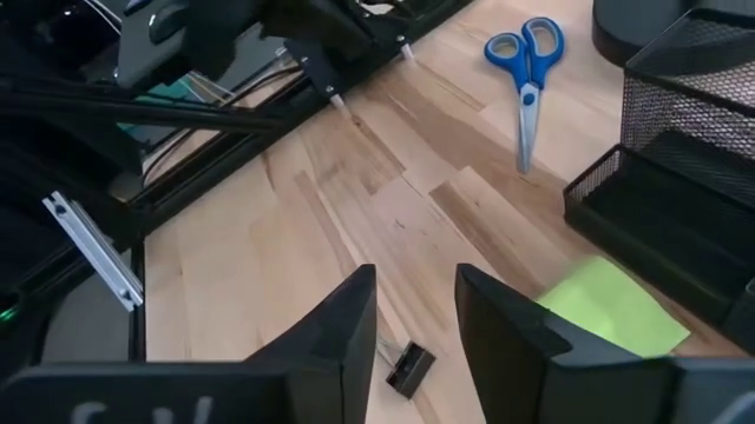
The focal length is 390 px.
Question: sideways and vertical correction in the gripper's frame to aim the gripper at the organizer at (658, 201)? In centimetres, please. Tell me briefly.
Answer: The gripper should go 16.5 centimeters right and 2.3 centimeters down.

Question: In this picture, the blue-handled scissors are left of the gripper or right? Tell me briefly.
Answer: The answer is right.

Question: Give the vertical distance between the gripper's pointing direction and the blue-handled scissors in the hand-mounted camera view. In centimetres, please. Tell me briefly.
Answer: 7.3 centimeters up.

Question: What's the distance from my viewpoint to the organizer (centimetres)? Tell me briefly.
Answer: About 24.4 centimeters.

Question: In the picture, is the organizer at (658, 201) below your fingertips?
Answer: No.

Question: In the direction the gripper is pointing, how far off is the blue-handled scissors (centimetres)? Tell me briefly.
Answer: Close to 33.8 centimeters.

